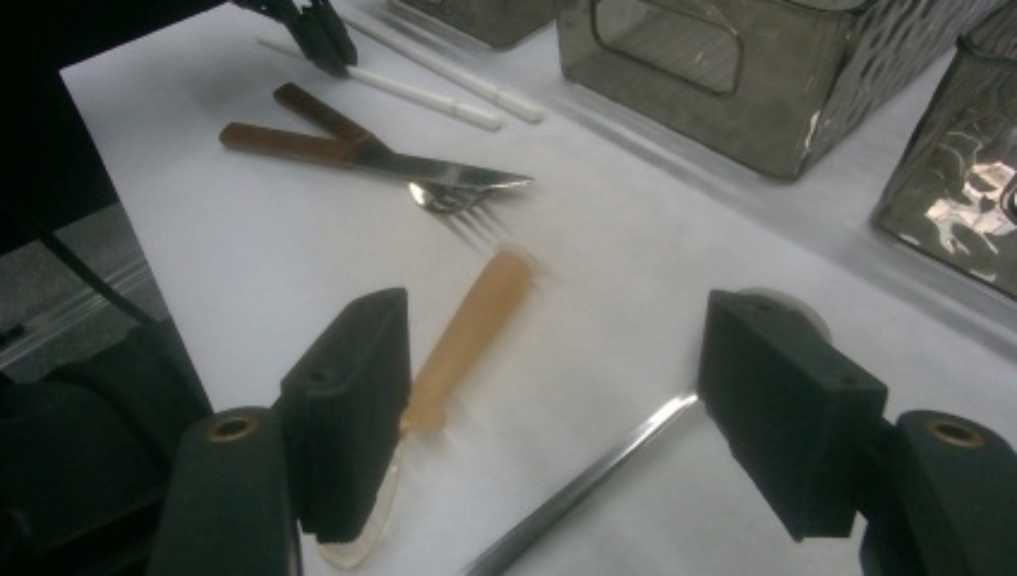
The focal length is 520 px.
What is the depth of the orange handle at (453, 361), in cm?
20.2
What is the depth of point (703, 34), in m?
0.21
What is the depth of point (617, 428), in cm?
17.8
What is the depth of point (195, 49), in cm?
41.0
